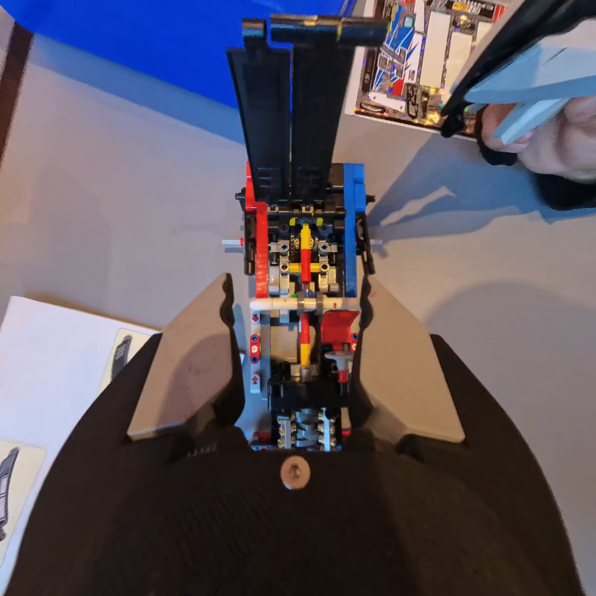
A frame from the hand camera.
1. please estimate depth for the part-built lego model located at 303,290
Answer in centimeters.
It's 17.9 centimeters away.
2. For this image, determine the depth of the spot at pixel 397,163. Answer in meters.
Estimated at 0.242 meters.
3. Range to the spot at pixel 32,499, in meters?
It's about 0.192 meters away.
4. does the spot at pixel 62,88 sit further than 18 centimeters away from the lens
Yep
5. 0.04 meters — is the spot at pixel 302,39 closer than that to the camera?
Nope
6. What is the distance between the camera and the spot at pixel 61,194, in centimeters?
22.2 centimeters or so.
